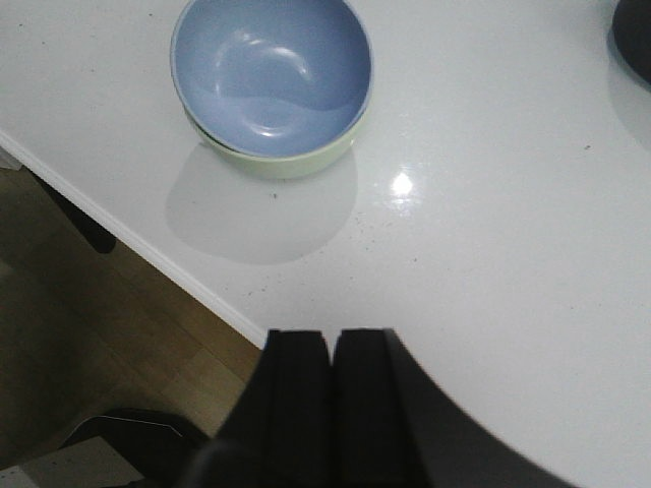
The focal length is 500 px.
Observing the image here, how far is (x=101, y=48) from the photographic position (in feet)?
1.47

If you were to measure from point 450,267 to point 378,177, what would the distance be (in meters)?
0.09

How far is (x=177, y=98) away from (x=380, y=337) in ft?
1.20

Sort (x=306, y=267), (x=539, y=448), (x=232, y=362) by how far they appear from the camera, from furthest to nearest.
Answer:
(x=232, y=362)
(x=306, y=267)
(x=539, y=448)

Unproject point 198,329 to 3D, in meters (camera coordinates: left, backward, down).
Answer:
(0.273, -1.109, 0.216)

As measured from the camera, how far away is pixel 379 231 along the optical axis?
363 mm

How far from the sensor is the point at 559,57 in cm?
43.7

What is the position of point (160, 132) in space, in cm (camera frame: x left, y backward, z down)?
(13.1, -40.7, -8.1)

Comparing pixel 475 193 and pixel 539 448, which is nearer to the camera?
pixel 539 448

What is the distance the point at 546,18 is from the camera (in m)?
0.46

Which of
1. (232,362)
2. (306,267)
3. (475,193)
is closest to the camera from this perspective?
(306,267)

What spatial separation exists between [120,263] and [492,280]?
1.03m

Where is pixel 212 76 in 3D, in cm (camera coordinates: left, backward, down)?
(8.1, -36.9, -11.4)

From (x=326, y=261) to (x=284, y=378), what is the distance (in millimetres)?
259

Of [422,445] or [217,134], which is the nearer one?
[422,445]

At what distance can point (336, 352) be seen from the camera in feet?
0.35

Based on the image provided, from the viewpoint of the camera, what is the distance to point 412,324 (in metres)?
0.33

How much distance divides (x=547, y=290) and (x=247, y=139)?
23.8 centimetres

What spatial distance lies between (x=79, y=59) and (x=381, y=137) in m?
0.28

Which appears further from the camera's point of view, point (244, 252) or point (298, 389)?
point (244, 252)

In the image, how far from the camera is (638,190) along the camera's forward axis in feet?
1.23

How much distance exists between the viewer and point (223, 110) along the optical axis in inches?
14.75

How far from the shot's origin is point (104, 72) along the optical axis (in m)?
0.44
